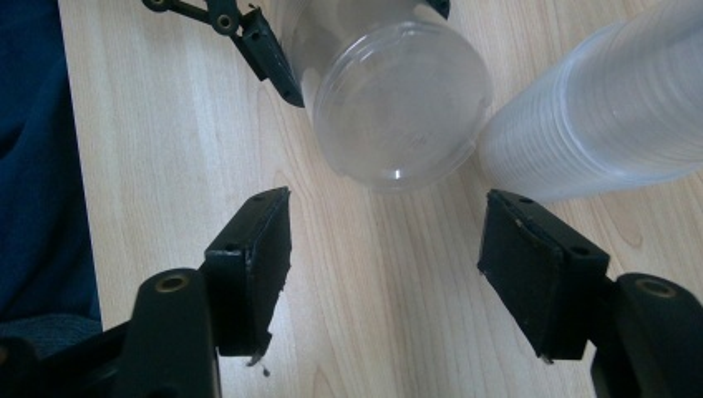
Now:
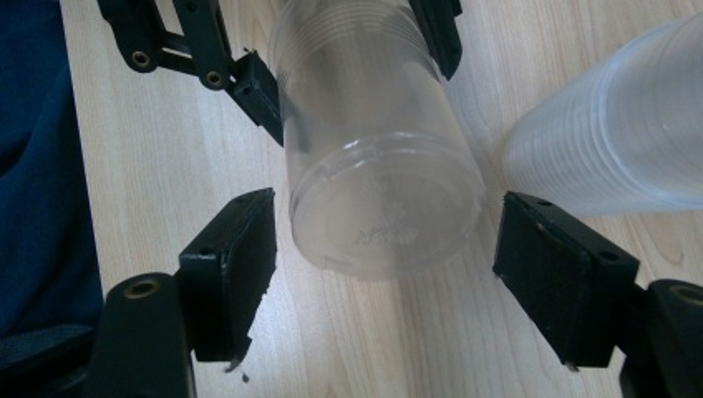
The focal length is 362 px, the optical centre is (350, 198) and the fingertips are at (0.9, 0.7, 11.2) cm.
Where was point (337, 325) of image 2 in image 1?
[325, 307]
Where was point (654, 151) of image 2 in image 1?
[607, 134]
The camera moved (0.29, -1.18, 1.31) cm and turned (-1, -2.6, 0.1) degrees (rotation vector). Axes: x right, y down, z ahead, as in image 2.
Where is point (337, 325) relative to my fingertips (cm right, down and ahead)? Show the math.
In image 1: (325, 307)
Lens distortion: small
Without the rotation = (325, 307) rotated by (1, 2.6, -0.1) degrees = (342, 300)
Parallax in y = 300 - 325 = -25 px
Pixels from centre = 300 - 198 = 102 px
Depth = (focal length * move down - pixels from centre * move ahead) / parallax = (362 * (-1.18) - 102 * 1.31) / (-25) = (-427.16 - 133.62) / (-25) = -560.78 / (-25) = 22.4 cm
Right of the camera = (x - centre x) * depth / focal length = (337 - 350) * 22.4 / 362 = -0.8 cm
Down from the camera = (y - centre y) * depth / focal length = (325 - 198) * 22.4 / 362 = 7.9 cm
Offset = (right, down, depth) - fingertips = (-0.8, 7.9, 22.4) - (0.9, 0.7, 11.2) = (-1.7, 7.2, 11.2) cm
Between the fingers? no
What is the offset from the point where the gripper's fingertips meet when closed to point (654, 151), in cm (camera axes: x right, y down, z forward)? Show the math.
In image 1: (607, 134)
Lens distortion: small
Without the rotation = (607, 134) rotated by (1, 2.6, -0.1) degrees = (633, 125)
Parallax in y = 125 - 151 = -26 px
Pixels from centre = 125 - 198 = -73 px
Depth = (focal length * move down - pixels from centre * move ahead) / parallax = (362 * (-1.18) - (-73) * 1.31) / (-26) = (-427.16 - (-95.63)) / (-26) = -331.53 / (-26) = 12.8 cm
Right of the camera = (x - centre x) * depth / focal length = (654 - 350) * 12.8 / 362 = 10.7 cm
Down from the camera = (y - centre y) * depth / focal length = (151 - 198) * 12.8 / 362 = -1.7 cm
Offset = (right, down, depth) - fingertips = (10.7, -1.7, 12.8) - (0.9, 0.7, 11.2) = (9.8, -2.4, 1.6) cm
Between the fingers? no
